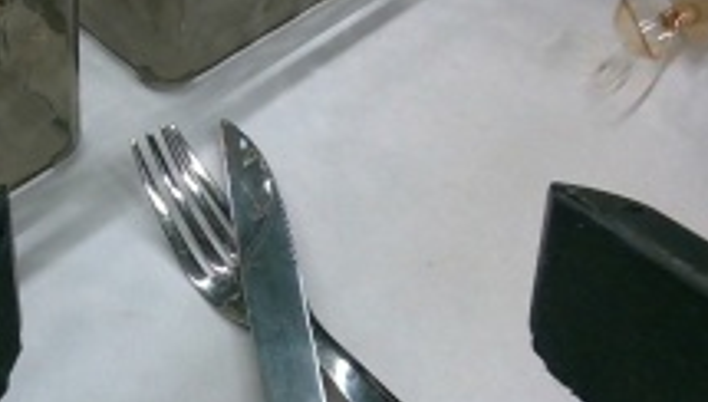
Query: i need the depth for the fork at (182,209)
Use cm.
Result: Approx. 19.0 cm
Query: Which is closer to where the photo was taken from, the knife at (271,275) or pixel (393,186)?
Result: The knife at (271,275)
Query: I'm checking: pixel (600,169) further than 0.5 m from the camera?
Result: No
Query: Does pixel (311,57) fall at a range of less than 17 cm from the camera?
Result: No
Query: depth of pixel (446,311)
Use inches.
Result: Approx. 7.9 in
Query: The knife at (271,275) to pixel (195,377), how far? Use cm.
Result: Approx. 3.2 cm
